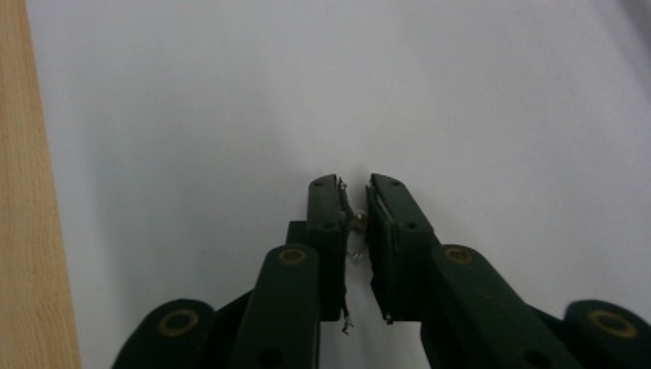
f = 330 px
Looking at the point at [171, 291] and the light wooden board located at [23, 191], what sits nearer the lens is the point at [171, 291].
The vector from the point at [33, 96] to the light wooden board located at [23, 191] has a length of 0.04 metres.
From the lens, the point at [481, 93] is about 0.12 metres away.
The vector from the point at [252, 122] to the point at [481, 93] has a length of 0.08 metres.
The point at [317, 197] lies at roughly 0.09 metres from the camera.
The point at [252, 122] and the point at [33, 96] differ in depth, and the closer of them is the point at [252, 122].
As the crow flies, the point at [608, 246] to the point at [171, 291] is 0.15 metres.
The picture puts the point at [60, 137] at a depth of 0.12 metres.
